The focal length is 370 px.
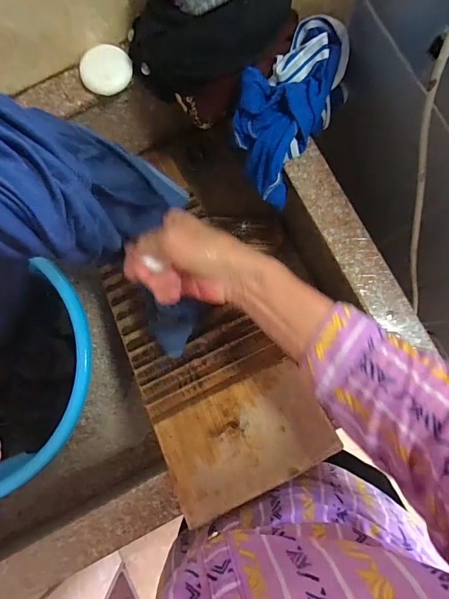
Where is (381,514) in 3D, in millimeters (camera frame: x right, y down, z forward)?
(159, 218, 379)

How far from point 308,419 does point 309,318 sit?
5.98 inches

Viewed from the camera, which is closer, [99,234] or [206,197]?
[99,234]

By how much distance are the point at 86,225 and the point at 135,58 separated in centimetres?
32.0

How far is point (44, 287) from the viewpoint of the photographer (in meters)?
0.48

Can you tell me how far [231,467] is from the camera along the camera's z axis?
0.38m

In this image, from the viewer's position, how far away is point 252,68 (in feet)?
1.28

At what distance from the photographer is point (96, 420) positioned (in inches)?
22.88

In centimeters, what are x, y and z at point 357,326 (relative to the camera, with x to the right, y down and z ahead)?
(9.8, 2.0, 27.5)

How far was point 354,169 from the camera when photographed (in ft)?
1.70

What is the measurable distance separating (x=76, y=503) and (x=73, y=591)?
465 millimetres

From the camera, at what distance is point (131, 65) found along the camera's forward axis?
448 mm

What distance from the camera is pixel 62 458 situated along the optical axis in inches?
22.27

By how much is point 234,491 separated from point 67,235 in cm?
29.2

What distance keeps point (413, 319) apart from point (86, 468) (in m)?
0.51

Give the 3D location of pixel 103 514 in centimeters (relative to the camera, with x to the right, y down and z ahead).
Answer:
(-13.0, 23.1, 40.2)

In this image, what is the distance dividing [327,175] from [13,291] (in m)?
0.40

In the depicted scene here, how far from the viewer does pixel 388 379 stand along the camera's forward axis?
258mm

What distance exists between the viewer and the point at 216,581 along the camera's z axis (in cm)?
25.5

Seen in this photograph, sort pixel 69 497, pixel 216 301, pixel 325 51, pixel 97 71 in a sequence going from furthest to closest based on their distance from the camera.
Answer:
pixel 69 497, pixel 97 71, pixel 325 51, pixel 216 301

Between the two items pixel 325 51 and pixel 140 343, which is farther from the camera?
pixel 140 343

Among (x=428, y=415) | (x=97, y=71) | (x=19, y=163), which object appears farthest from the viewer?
(x=97, y=71)

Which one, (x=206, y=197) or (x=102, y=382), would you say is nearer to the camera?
(x=102, y=382)
